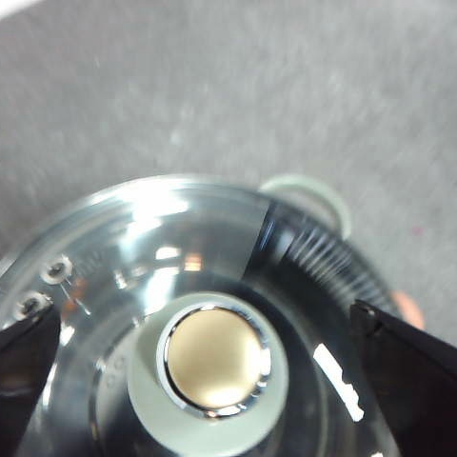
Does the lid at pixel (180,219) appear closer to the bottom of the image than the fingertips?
no
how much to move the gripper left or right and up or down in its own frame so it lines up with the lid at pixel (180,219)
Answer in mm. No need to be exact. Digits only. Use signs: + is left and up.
17, -20
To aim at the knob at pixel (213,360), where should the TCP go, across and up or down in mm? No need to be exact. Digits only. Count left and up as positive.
-3, -38
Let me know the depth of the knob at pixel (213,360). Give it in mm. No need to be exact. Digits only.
173
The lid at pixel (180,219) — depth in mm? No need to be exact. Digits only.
279
